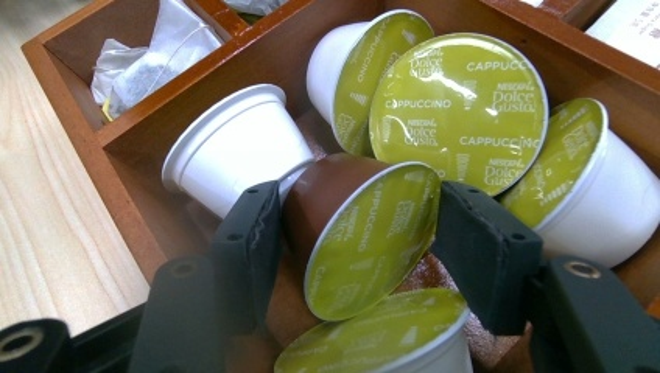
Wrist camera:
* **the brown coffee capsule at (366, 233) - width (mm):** 38
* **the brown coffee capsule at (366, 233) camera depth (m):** 0.079
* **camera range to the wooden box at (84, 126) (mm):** 107
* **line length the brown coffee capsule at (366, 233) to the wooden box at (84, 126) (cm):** 9.6
